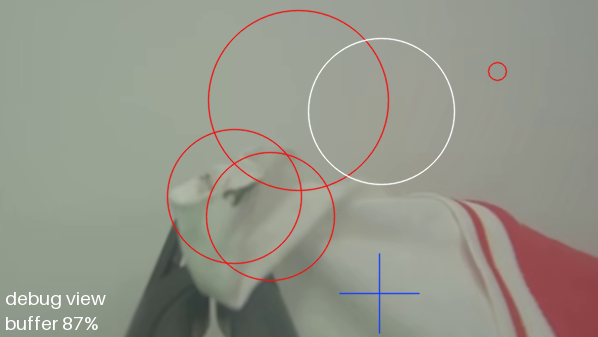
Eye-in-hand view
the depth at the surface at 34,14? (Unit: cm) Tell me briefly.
Somewhere near 19.0 centimetres.
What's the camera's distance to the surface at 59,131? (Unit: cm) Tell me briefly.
Roughly 19.4 centimetres.
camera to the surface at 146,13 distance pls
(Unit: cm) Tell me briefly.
Around 20.3 centimetres.
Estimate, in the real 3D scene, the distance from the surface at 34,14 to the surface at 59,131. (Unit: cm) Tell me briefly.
Roughly 5.6 centimetres.
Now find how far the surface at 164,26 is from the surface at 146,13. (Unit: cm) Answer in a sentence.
I get 1.1 centimetres.
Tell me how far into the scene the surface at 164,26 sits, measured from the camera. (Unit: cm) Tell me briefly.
About 20.5 centimetres from the camera.
